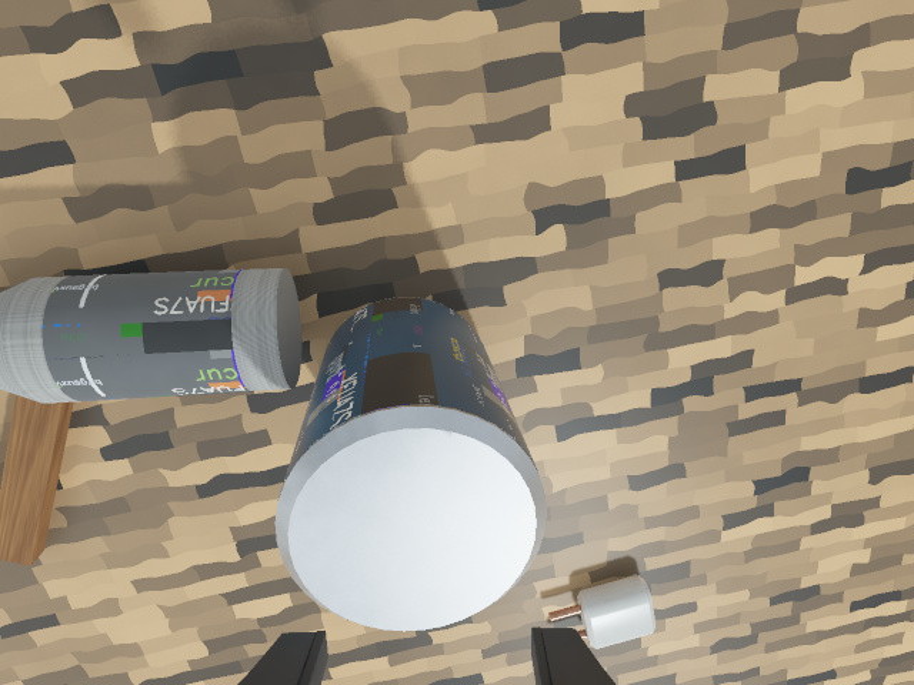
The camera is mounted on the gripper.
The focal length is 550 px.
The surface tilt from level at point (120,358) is 0°.
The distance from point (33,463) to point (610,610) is 0.281 m.
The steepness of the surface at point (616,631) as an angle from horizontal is 0°.
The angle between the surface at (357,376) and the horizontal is 90°.
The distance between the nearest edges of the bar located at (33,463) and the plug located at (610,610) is 0.250 m.
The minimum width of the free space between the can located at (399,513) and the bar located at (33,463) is 0.103 m.
